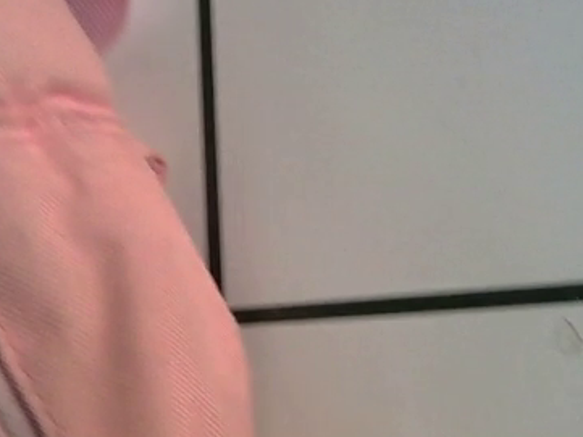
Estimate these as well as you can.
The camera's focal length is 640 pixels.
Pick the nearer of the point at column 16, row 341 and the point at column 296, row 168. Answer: point at column 16, row 341
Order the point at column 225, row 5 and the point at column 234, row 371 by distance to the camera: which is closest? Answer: point at column 234, row 371
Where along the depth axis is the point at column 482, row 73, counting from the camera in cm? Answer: 13.4
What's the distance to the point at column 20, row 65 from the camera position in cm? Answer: 10.9
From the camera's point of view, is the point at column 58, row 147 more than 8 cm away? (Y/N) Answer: Y
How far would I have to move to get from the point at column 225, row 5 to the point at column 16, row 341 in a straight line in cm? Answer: 9.6
